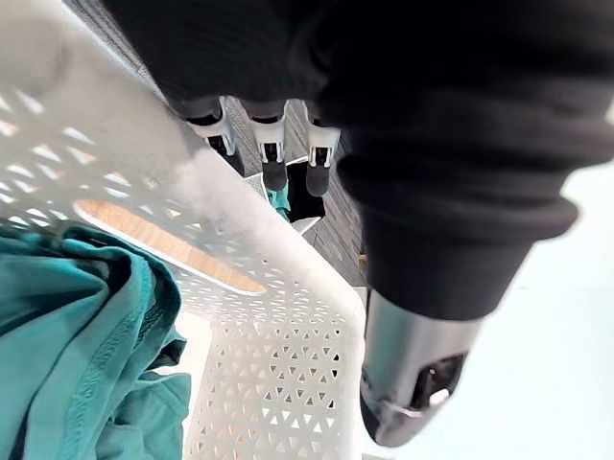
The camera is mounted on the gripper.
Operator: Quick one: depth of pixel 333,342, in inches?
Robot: Approx. 9.1 in
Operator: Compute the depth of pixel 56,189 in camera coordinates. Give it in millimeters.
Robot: Approx. 93 mm
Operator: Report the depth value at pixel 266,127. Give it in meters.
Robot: Approx. 0.126 m
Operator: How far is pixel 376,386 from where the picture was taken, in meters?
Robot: Approx. 0.085 m
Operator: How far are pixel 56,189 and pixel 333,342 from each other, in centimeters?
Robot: Approx. 19.6 cm
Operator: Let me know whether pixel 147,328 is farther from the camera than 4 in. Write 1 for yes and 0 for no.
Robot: 1
